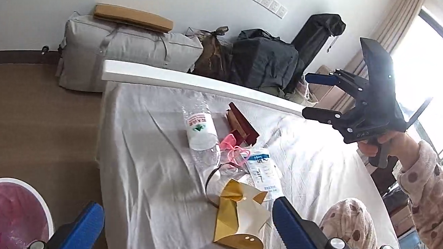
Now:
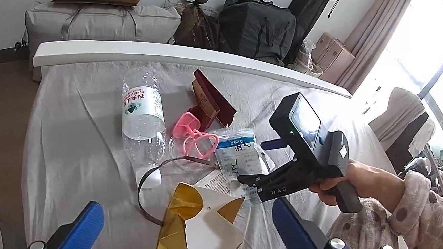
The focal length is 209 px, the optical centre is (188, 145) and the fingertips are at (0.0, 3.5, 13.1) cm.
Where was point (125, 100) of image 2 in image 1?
[191, 121]
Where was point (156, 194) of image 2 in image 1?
[212, 187]
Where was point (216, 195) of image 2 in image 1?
[251, 189]
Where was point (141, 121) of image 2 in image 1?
[206, 137]
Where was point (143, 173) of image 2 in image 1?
[210, 171]
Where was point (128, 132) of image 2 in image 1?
[195, 143]
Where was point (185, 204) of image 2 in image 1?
[232, 194]
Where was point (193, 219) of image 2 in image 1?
[239, 202]
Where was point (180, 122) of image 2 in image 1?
[224, 140]
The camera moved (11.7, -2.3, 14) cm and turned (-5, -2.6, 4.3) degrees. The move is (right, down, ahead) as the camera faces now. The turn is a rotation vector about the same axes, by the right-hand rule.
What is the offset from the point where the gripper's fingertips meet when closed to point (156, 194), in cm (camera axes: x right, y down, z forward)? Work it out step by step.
Same point in image 1: (212, 187)
Lens distortion: small
Corrected for the turn = (212, 187) rotated by (5, 2.6, -4.3) degrees = (224, 166)
Shift in x = 224 − 156 = 68 px
Pixels from centre = 224 − 188 = 36 px
Depth = (focal length × move right − pixels from centre × move ahead) ÷ shift = (209 × 11.7 − 36 × 14) ÷ 68 = (2445.3 − 504) ÷ 68 = 1941.3 ÷ 68 = 28.5 cm
Right of the camera ≈ -4.5 cm
Down from the camera ≈ 7.0 cm
From the fingertips = (right, down, depth) − fingertips = (-4.5, 7.0, 28.5) − (0.0, 3.5, 13.1) = (-4.5, 3.5, 15.4) cm
If I closed now, would that point be between the fingertips? no
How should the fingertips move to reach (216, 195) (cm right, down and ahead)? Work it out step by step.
Same point in image 1: (251, 189)
Lens distortion: too large to triangulate
Depth ≈ 27.3 cm
Right of the camera ≈ 3.8 cm
Down from the camera ≈ 6.8 cm
From the fingertips = (right, down, depth) − fingertips = (3.8, 6.8, 27.3) − (0.0, 3.5, 13.1) = (3.8, 3.3, 14.2) cm
If I closed now, would that point be between the fingertips? no
